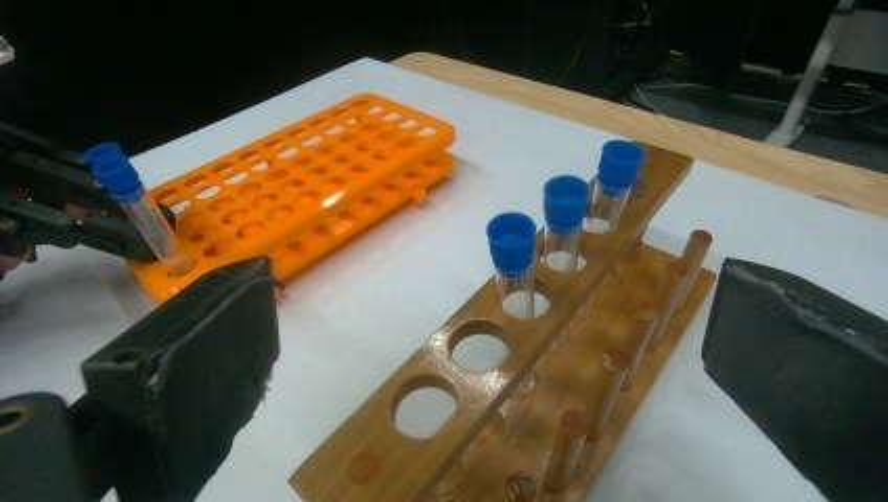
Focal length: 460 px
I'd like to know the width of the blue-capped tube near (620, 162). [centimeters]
1.3
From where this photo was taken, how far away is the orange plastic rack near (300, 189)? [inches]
12.6
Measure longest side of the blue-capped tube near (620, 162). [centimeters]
4.1
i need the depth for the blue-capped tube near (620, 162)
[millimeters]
177
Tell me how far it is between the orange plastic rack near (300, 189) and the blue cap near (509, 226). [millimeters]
208
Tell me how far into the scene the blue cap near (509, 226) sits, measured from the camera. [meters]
0.156
